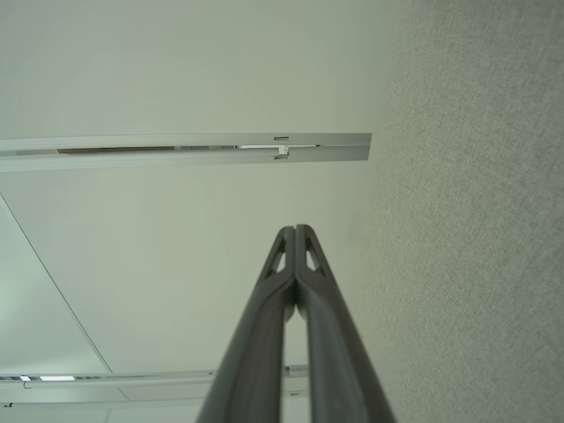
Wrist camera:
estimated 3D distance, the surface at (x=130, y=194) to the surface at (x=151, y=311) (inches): 19
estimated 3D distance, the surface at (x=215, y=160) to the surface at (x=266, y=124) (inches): 6
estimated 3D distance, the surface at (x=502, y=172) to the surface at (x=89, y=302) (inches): 49
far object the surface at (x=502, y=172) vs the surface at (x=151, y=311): surface at (x=151, y=311)
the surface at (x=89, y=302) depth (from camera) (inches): 40
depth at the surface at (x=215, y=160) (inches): 30
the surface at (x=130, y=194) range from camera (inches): 32
